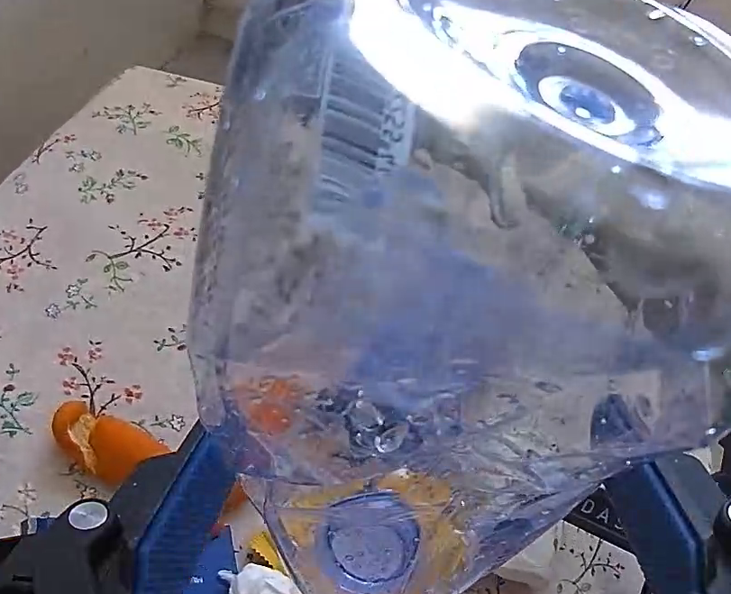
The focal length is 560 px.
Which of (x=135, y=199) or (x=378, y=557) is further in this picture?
(x=135, y=199)

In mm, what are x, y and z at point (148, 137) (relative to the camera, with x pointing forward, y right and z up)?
(400, -172, 121)

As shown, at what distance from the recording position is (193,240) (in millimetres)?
359

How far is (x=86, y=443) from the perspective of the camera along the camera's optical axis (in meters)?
0.24

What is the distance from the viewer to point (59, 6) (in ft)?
1.59

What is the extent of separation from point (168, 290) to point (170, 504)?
0.27 meters

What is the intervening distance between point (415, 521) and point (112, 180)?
352 millimetres

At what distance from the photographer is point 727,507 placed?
0.227ft

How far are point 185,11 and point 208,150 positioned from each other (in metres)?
0.62

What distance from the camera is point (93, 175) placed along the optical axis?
1.188 ft

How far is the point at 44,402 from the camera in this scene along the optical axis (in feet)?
0.85

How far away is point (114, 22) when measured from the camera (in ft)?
2.08

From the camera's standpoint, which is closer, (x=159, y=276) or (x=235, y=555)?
(x=235, y=555)

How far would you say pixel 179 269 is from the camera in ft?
1.12

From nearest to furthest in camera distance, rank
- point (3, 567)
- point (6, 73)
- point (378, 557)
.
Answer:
point (3, 567) → point (378, 557) → point (6, 73)

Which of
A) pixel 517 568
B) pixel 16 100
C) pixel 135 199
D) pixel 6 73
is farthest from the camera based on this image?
pixel 16 100

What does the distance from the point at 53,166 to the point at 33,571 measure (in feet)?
1.19

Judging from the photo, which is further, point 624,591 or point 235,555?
point 624,591

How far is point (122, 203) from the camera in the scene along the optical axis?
0.36 m

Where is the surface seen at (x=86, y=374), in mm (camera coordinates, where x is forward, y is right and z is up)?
(280, -156, -44)

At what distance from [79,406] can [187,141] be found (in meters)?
0.24

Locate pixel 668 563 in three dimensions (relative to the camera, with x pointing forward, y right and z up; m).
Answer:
(0.071, 0.046, -0.043)

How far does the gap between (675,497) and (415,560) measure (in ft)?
0.16
